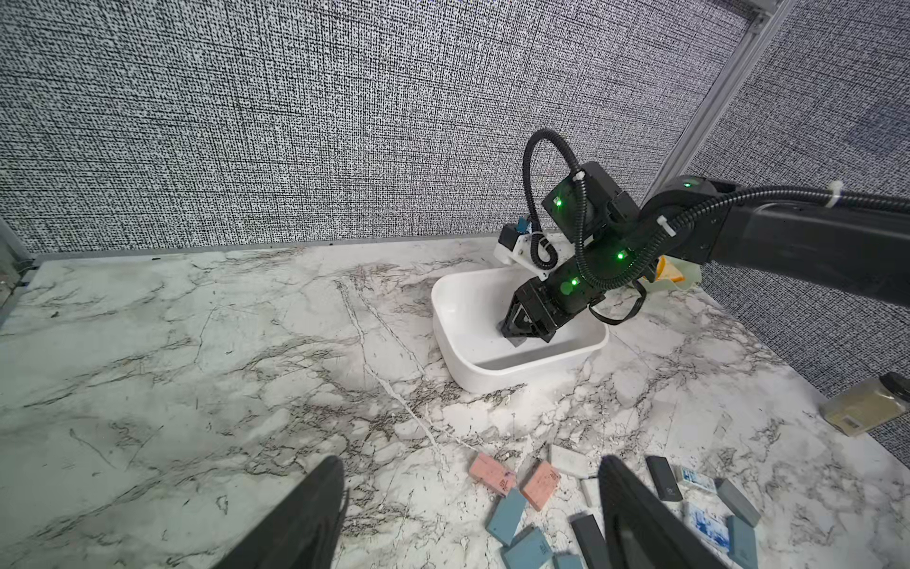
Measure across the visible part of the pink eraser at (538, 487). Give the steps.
Real size ~ 4.3 cm
Edges: (529, 502), (553, 468)
Size in pixels = sqrt((553 - 529)**2 + (502 - 468)**2) = 42 px
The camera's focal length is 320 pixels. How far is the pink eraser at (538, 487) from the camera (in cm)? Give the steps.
Distance = focal length * real size / size in pixels = 320 * 4.3 / 42 = 32.8 cm
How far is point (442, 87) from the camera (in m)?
0.49
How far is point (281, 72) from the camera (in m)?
0.41
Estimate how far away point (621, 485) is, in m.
0.08
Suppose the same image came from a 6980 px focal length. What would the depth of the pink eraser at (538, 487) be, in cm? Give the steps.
Distance = focal length * real size / size in pixels = 6980 * 4.3 / 42 = 714.6 cm
